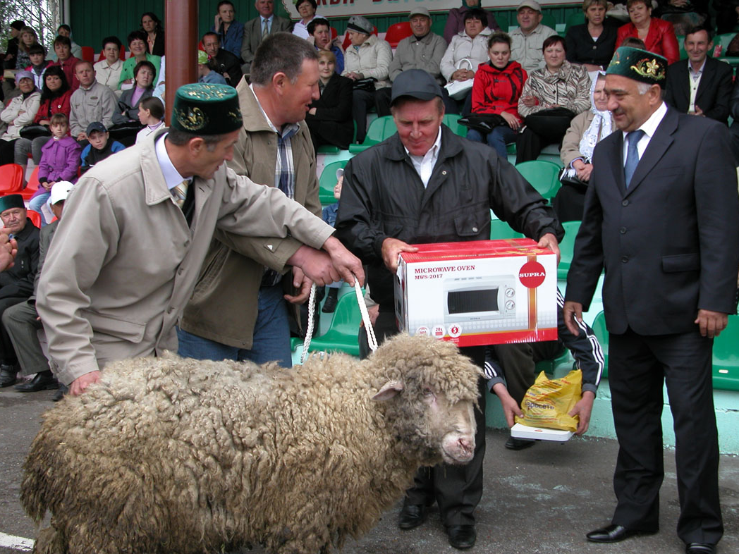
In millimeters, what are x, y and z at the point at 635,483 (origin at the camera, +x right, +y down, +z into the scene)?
(1403, 1087, 3763)

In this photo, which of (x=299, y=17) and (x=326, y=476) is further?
(x=299, y=17)

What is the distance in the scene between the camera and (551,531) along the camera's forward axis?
152 inches

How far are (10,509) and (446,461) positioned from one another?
2838 mm

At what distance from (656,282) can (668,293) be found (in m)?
0.08

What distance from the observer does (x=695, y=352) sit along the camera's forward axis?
3.52 metres

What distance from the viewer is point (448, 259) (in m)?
3.19

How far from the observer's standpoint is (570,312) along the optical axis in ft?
13.1

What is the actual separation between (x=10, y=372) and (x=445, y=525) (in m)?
5.63

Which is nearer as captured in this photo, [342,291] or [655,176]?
[655,176]

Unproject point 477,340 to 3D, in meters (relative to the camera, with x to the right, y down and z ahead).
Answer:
(0.50, 0.29, 3.30)

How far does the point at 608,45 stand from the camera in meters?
8.97

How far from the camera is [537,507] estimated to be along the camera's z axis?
4206 millimetres

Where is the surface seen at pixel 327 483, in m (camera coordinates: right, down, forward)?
(-0.16, 0.78, 2.74)

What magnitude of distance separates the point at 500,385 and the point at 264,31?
30.1ft

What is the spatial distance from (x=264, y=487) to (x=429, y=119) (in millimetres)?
1995

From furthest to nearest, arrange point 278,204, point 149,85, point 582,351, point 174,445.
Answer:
point 149,85 → point 582,351 → point 278,204 → point 174,445

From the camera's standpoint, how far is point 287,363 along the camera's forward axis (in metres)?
3.66

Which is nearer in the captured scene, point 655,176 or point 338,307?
point 655,176

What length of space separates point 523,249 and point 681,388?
3.59ft

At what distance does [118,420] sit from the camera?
8.26 feet

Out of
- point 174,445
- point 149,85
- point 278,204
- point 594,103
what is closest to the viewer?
point 174,445

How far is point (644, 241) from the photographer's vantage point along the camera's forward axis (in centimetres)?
356
